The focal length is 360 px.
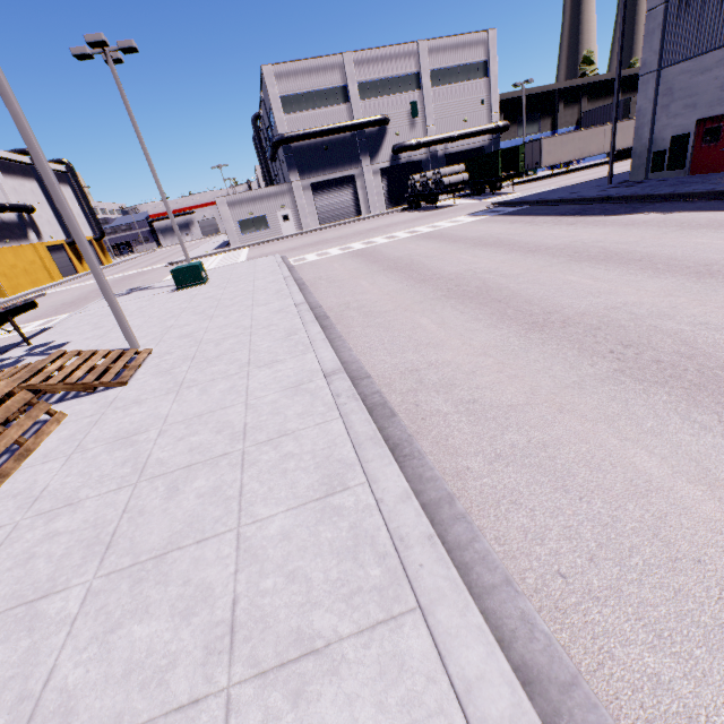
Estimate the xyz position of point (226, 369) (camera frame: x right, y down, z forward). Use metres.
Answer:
(-2.58, 0.14, 6.91)

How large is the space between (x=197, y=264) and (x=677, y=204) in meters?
20.1

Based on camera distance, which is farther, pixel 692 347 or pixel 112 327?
pixel 112 327

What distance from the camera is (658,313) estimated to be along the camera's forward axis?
5.97m

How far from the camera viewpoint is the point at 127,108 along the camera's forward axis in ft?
51.7

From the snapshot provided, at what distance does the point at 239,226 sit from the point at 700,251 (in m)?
38.9

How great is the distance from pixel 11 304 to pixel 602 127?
50.6 m

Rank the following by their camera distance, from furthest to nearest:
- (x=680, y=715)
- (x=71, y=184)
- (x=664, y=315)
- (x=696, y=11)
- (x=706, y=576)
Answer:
(x=71, y=184)
(x=696, y=11)
(x=664, y=315)
(x=706, y=576)
(x=680, y=715)

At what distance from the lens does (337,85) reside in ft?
120

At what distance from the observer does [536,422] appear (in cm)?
418

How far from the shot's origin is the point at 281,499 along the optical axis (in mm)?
3516

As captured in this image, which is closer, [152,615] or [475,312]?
[152,615]

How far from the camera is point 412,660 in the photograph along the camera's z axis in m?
2.12

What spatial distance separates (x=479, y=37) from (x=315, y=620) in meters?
52.2

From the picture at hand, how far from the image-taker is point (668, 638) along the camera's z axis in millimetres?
2186

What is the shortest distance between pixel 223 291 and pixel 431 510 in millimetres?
13875

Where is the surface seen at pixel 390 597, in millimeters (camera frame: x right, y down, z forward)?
(197, 1607, 2467)

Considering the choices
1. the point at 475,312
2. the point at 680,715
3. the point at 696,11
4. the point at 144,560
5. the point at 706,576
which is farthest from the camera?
the point at 696,11

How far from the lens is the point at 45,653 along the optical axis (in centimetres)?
261

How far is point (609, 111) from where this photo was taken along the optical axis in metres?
50.0

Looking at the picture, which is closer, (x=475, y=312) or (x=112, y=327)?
(x=475, y=312)

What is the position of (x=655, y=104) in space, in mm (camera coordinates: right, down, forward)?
(14800, -12975, 18250)

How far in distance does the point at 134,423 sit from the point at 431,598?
5187 mm
